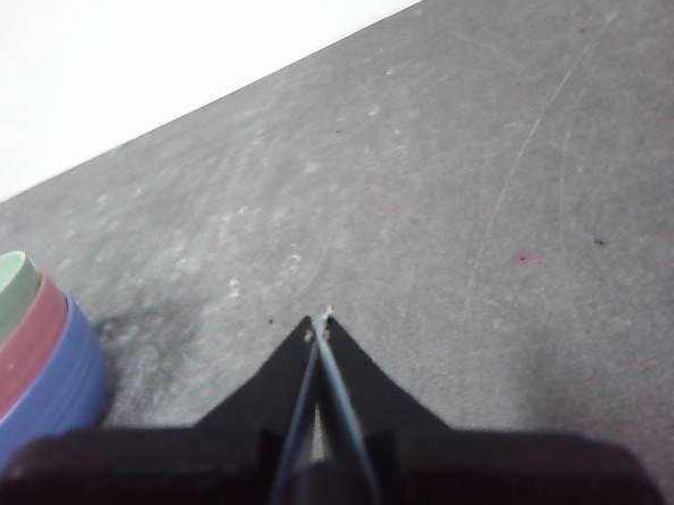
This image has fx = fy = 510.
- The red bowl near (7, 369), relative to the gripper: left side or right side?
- left
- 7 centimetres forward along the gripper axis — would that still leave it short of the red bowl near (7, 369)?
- yes
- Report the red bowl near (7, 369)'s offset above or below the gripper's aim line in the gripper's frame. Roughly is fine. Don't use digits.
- down by nine centimetres
